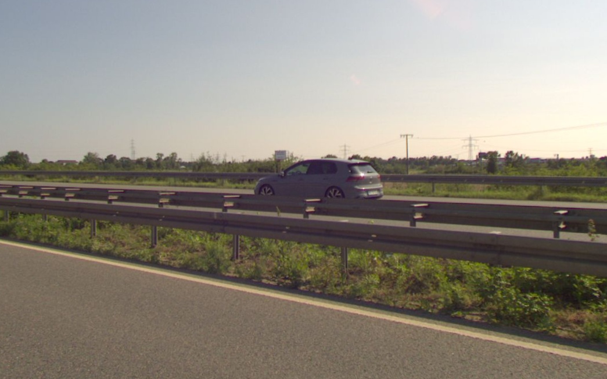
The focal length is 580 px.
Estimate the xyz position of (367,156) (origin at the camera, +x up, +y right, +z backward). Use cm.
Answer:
(90, 178, -1625)

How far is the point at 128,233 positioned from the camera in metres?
11.3

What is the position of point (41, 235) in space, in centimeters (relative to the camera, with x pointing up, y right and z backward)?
(-86, -510, -1109)

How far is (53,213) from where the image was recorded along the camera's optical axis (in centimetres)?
1139

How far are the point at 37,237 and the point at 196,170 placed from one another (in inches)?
1049

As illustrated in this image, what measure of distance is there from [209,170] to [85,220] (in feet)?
79.4

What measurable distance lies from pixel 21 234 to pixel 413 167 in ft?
31.1

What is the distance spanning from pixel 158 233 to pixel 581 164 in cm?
2074

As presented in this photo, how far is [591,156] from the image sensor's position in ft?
83.7

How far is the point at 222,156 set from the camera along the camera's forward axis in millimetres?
36787

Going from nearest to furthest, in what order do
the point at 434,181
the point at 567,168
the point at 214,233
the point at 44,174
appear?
the point at 214,233
the point at 434,181
the point at 567,168
the point at 44,174

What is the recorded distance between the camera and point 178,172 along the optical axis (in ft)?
107

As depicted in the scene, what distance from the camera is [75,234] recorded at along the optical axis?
463 inches

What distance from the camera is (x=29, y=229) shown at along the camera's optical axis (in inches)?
477

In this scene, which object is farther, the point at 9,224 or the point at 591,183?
the point at 591,183

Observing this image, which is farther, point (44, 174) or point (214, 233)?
point (44, 174)

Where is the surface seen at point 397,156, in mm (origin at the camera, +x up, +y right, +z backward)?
(874, 2529, -15751)

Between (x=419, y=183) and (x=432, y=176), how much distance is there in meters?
0.44

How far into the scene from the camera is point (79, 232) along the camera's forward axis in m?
11.7

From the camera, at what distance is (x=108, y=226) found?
11582mm

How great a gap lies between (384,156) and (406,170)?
847mm

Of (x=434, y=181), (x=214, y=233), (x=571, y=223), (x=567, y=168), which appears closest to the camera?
(x=571, y=223)
